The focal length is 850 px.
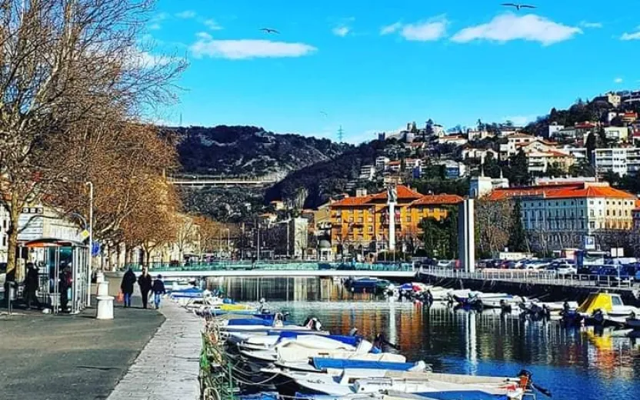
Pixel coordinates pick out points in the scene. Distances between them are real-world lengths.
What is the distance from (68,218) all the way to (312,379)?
3611cm

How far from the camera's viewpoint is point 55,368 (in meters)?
16.0

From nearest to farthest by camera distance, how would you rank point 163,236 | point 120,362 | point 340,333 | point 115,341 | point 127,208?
point 120,362
point 115,341
point 340,333
point 127,208
point 163,236

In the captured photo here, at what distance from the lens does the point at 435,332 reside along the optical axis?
1842 inches

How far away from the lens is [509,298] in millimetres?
63125

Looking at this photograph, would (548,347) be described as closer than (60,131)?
No

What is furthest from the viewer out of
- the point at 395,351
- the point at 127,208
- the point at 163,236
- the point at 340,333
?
the point at 163,236

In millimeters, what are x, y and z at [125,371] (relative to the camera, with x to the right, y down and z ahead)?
(-3575, 3152, 15531)

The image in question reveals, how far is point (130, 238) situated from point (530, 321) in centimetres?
3321

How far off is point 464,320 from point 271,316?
57.5ft

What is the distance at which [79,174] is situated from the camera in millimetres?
28891

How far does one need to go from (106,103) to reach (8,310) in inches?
382

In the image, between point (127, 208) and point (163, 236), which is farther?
point (163, 236)

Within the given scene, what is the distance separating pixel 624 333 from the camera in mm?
45531

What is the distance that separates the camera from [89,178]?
3331cm

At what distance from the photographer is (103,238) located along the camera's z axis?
189 ft

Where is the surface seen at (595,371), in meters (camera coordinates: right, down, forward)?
(10.21, 6.36, 31.36)

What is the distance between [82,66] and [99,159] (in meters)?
11.3

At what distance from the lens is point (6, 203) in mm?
35906

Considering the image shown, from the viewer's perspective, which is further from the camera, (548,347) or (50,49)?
(548,347)

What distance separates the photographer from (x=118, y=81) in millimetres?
26031

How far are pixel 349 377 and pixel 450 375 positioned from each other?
258 centimetres

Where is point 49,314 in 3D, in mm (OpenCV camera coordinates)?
(-9620, 4064, 30141)
